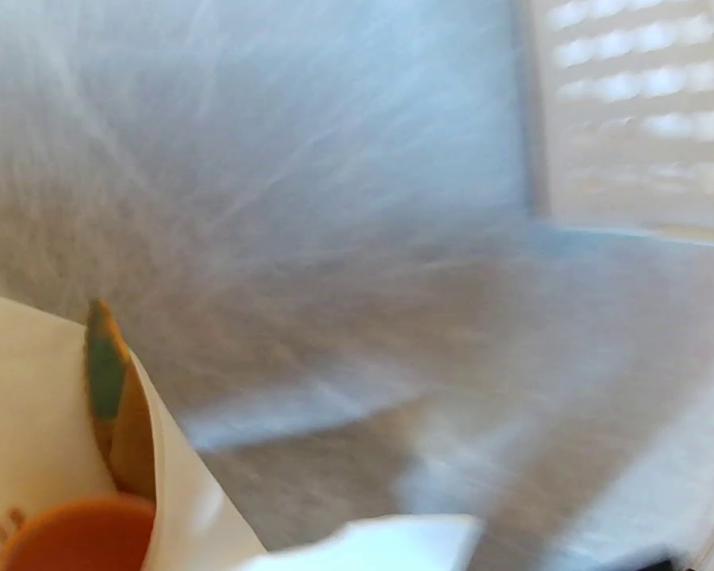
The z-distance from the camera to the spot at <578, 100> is 154 millimeters.
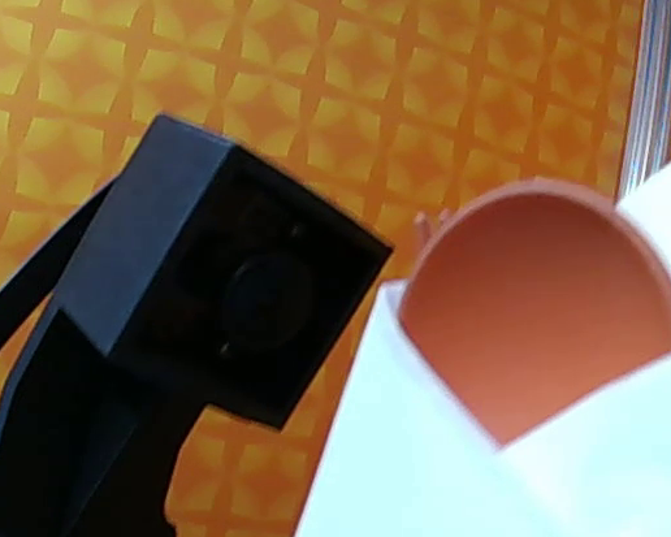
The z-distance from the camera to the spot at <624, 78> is 879 millimeters.
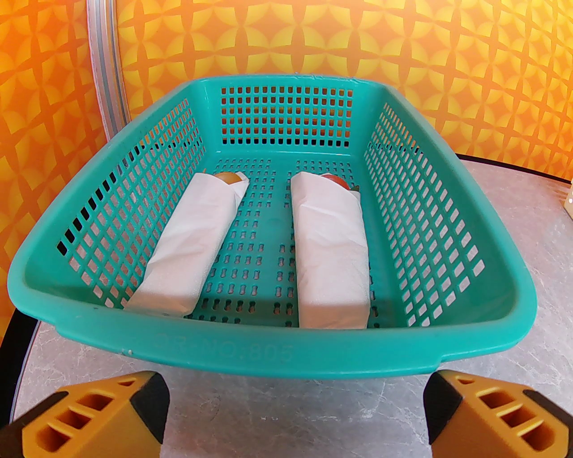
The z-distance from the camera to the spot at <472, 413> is 56 millimeters.
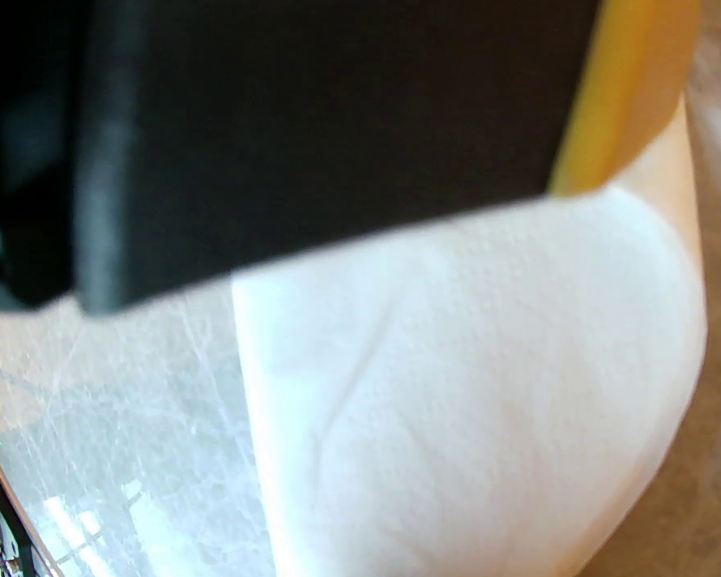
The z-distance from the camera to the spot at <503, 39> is 31 millimeters.
